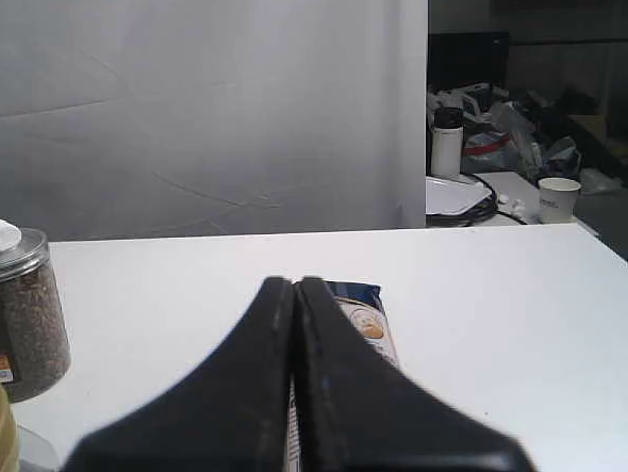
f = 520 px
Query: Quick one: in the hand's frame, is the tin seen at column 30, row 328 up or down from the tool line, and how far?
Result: 17.1 cm down
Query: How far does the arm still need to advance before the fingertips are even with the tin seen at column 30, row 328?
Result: 25.6 cm
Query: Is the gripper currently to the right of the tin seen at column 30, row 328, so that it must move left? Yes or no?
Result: yes
